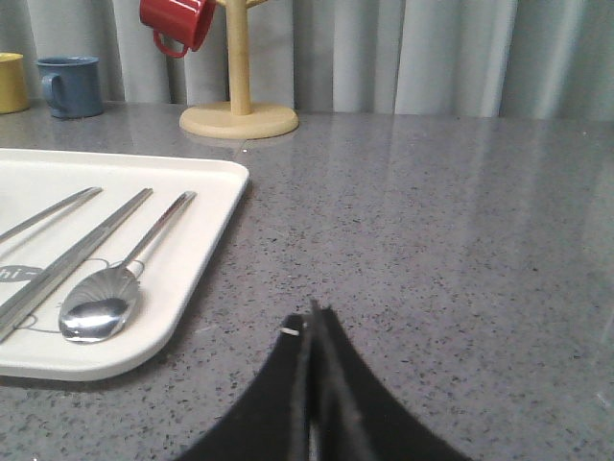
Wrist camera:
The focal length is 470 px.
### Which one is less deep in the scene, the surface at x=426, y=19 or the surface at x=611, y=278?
surface at x=611, y=278

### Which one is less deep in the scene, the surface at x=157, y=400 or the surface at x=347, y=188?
surface at x=157, y=400

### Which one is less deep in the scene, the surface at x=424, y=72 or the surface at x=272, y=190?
surface at x=272, y=190

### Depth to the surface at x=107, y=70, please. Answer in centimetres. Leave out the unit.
69.5

